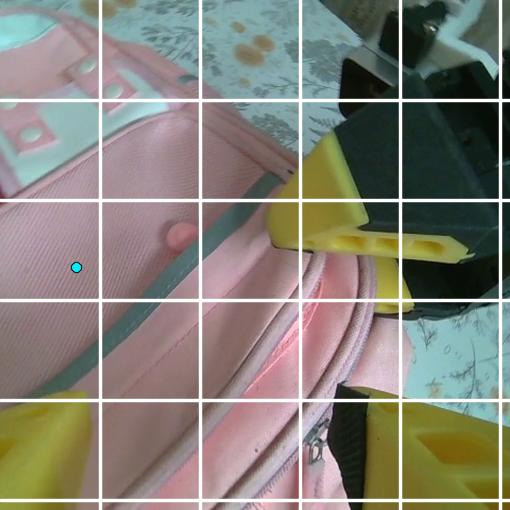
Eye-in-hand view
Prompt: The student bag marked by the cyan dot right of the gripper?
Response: No

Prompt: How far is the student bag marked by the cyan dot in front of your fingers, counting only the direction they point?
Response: 12.1 cm

